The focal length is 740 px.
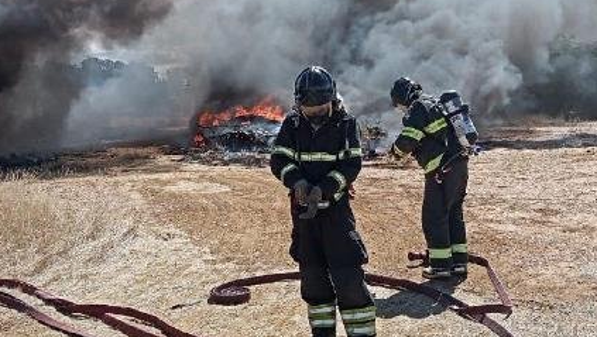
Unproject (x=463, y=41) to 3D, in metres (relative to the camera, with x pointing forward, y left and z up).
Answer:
(22.87, -5.15, 3.96)

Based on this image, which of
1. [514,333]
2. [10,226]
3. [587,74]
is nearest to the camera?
[514,333]

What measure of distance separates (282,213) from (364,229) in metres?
1.38

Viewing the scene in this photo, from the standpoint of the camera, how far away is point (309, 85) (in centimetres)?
438

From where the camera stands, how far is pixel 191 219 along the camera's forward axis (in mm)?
9187

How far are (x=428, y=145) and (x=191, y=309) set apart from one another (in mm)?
2397

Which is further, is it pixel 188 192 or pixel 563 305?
pixel 188 192

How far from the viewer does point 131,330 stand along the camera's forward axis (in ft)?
16.8

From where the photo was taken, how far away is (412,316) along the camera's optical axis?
543 centimetres

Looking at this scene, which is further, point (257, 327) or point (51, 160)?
point (51, 160)

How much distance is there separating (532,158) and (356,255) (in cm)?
1050

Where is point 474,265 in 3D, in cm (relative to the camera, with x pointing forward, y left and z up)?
(687, -164, -91)

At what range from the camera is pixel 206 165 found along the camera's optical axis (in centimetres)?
1481

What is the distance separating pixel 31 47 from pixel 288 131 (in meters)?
18.0

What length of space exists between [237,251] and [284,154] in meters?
3.23

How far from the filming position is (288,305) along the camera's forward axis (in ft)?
19.0

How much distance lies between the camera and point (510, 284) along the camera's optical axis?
6193 mm

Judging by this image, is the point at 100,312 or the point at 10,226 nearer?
the point at 100,312

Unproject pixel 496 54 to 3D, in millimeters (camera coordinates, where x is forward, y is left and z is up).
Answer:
(22474, -6061, 3506)

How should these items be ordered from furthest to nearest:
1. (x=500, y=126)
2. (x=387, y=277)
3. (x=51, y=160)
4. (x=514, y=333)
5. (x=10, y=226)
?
(x=500, y=126), (x=51, y=160), (x=10, y=226), (x=387, y=277), (x=514, y=333)

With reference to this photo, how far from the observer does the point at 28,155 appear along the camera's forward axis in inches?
671

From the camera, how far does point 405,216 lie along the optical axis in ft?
30.9

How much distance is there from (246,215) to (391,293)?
375 centimetres
